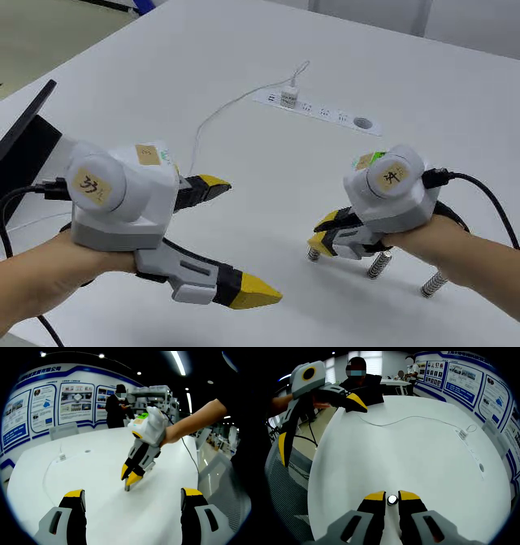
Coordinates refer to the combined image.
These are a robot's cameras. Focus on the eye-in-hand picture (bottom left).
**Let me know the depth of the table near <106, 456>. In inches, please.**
17.8

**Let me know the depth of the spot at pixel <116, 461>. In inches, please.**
16.3

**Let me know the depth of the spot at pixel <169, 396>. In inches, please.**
85.1

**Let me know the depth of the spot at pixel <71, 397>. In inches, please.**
52.1

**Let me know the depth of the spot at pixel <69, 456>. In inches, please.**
16.0

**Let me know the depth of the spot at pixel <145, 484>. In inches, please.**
11.1

